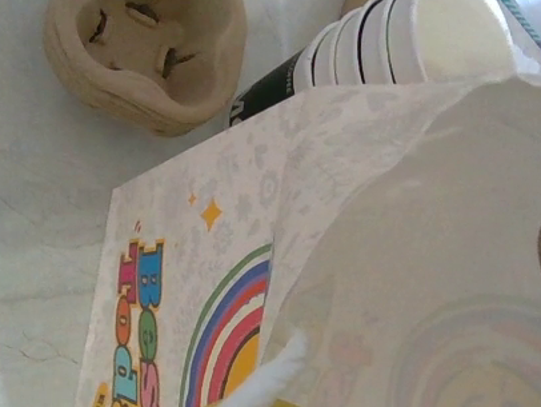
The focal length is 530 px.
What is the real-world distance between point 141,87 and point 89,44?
0.062m

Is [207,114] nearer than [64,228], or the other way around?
[207,114]

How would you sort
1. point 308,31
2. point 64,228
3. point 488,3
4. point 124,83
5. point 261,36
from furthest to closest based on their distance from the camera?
point 308,31 > point 261,36 > point 64,228 > point 488,3 > point 124,83

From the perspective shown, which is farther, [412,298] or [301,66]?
[301,66]

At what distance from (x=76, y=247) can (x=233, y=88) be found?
0.132m

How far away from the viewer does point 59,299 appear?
297mm

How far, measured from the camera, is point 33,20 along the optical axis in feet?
1.016

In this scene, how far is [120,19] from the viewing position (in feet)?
1.027

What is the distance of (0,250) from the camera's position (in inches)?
11.07

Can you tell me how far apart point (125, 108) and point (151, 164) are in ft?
0.251

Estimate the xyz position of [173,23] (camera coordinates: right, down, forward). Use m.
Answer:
(-0.060, -0.111, 0.325)

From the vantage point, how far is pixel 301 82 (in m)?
0.292

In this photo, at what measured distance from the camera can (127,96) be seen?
260 mm

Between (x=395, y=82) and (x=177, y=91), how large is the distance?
0.426ft

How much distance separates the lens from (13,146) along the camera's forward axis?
293 millimetres

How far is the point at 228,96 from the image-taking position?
29.2 centimetres

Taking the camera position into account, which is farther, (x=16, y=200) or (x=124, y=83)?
(x=16, y=200)

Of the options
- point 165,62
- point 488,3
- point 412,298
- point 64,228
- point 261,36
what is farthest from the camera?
point 261,36

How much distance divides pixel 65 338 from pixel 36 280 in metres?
0.038

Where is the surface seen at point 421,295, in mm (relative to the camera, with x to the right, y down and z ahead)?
(51, 31, 178)

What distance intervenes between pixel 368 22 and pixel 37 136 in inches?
7.66

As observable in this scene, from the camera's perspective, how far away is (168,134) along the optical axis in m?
0.296

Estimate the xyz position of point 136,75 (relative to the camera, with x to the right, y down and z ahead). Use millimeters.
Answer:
(-67, -63, 260)
